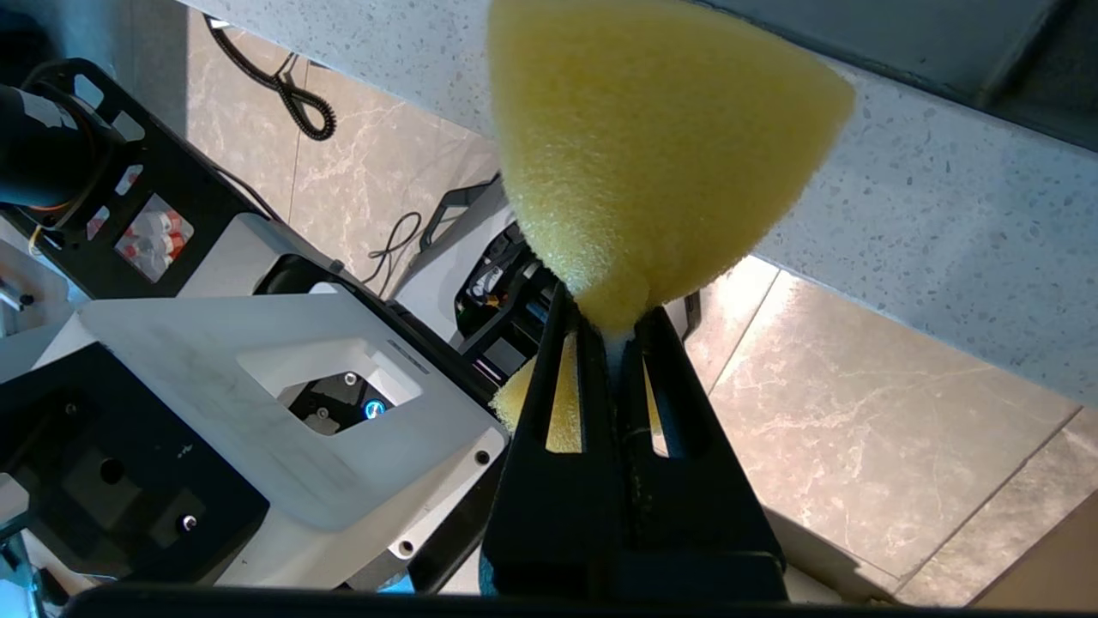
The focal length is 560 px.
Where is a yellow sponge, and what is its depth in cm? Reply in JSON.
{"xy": [669, 114], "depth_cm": 8.4}
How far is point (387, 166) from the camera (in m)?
1.378
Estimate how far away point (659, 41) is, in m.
0.081
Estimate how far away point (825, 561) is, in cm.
128.8
